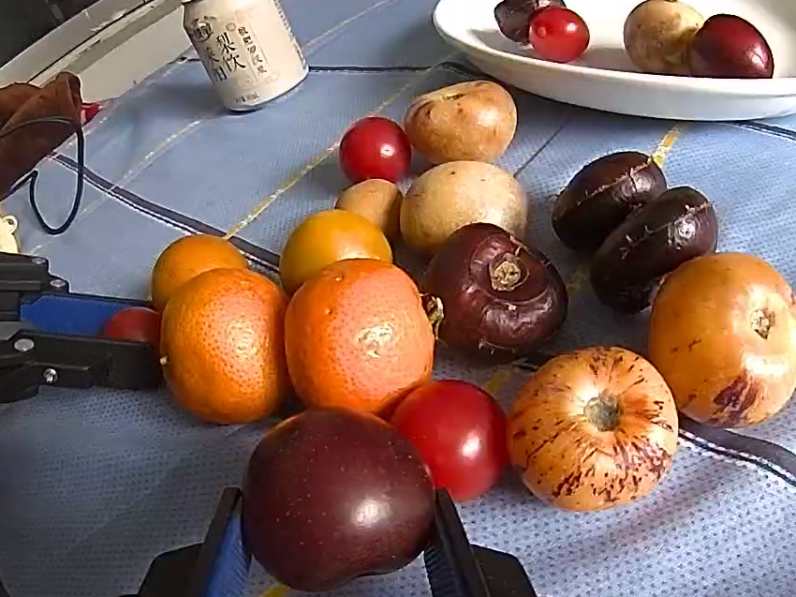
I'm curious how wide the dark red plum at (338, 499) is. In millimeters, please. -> 37 mm.
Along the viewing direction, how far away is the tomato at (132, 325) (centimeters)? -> 20.0 cm.
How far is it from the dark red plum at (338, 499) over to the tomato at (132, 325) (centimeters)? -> 13.0 cm.
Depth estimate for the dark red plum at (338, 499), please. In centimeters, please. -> 10.1 cm.
